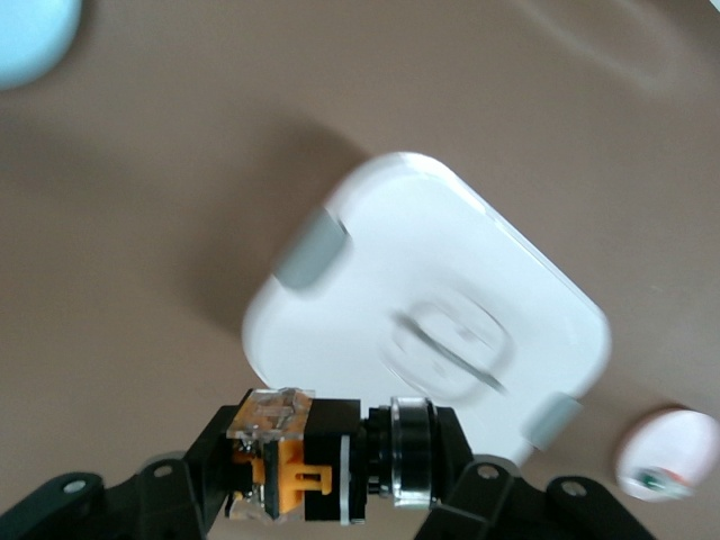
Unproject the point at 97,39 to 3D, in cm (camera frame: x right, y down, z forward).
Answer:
(-24.2, -21.3, 39.2)

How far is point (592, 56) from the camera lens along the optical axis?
19.53 inches

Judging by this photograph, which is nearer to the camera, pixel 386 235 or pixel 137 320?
pixel 386 235

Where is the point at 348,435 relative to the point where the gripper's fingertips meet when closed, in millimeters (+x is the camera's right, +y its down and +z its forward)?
(6, -15, -36)

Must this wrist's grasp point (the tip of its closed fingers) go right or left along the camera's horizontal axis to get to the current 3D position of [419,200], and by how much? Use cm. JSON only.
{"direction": "right", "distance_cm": 5.4}

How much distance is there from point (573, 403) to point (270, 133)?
41.7cm

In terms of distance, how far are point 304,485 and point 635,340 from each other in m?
0.677

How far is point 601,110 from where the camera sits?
1.707 feet

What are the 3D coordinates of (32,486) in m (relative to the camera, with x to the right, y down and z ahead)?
(-0.398, 0.254, 0.521)

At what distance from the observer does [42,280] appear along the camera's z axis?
17.68 inches

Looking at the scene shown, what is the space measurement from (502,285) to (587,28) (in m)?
0.328

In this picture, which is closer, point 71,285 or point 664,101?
point 71,285

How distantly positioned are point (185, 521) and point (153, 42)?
17.43 inches

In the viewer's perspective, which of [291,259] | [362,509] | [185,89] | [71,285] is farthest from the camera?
[71,285]

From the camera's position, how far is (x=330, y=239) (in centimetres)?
33.5

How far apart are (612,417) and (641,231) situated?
0.310m

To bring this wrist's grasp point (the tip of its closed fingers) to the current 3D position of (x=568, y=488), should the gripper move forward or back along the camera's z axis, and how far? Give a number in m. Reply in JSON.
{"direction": "back", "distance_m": 0.061}

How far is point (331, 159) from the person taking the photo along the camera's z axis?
471mm

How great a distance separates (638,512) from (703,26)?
0.783 metres

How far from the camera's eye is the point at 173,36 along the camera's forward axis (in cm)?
40.4

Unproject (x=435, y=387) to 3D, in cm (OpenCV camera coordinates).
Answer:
(6.7, 10.5, 40.7)

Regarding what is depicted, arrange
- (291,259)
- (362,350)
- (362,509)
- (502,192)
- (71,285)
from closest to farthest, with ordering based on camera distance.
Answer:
(362,509), (291,259), (362,350), (71,285), (502,192)

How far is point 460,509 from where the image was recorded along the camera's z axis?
0.092 m

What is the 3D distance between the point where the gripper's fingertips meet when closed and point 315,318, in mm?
198

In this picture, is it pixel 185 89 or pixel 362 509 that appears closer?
pixel 362 509

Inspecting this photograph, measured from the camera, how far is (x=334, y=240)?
336 mm

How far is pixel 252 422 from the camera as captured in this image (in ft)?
0.449
